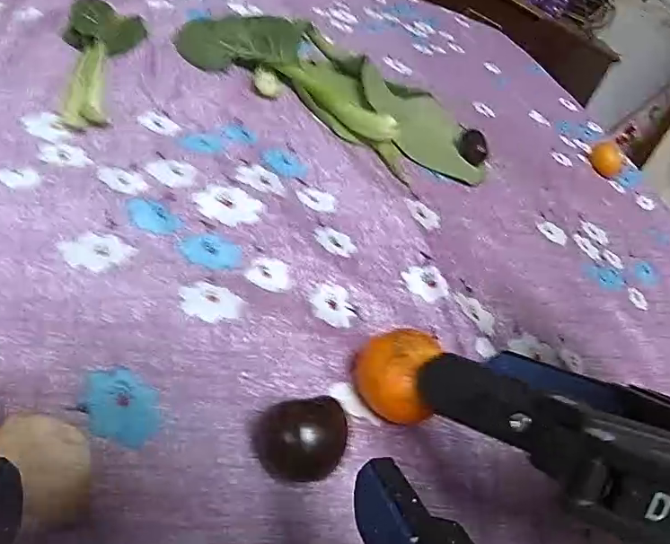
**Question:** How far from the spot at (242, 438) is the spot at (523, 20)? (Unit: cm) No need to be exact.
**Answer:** Roughly 152 centimetres.

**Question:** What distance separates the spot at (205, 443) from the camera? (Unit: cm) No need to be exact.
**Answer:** Its depth is about 16 centimetres.

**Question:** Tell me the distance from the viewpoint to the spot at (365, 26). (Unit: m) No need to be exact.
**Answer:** 0.50 metres, roughly.

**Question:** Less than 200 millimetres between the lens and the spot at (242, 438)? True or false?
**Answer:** True.

